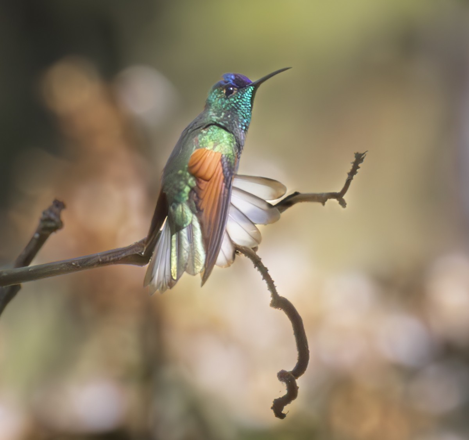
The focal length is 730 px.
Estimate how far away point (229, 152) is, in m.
0.272
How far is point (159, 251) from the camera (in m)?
0.271
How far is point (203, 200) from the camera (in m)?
0.262
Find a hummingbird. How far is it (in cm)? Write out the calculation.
Location: (209, 191)
Endpoints: (164, 290), (246, 77)
Size in the image = √((246 − 164)² + (290 − 77)²) = 228 px
Real size ≈ 8.6 cm
Depth = focal length × real size ÷ size in the image = 730 × 8.6 ÷ 228 = 27.5 cm
